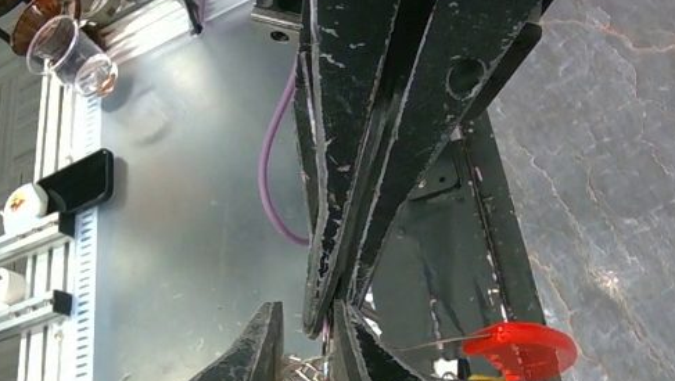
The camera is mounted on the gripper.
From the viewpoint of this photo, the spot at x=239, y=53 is 0.767 meters away.
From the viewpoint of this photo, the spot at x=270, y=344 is 0.114 meters away.
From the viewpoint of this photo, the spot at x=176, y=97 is 0.787 meters away.
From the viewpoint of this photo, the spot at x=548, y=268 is 0.507 meters away.
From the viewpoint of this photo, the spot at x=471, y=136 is 0.591 meters away.
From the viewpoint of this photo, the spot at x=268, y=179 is 0.670 meters away.
